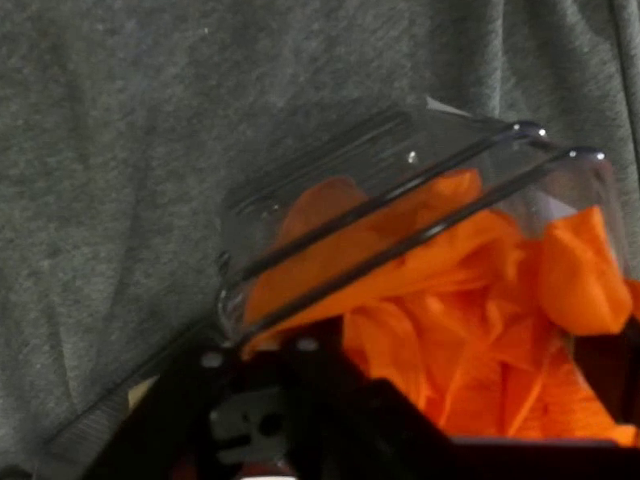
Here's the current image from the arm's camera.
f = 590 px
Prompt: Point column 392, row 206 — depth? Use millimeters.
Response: 161 mm

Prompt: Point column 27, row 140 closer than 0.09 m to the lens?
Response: No

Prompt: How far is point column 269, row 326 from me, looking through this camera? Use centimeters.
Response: 13.9 cm

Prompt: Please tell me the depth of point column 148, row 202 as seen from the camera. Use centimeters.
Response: 21.0 cm

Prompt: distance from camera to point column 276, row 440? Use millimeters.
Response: 118 mm

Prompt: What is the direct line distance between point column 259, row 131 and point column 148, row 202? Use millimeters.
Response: 46 mm

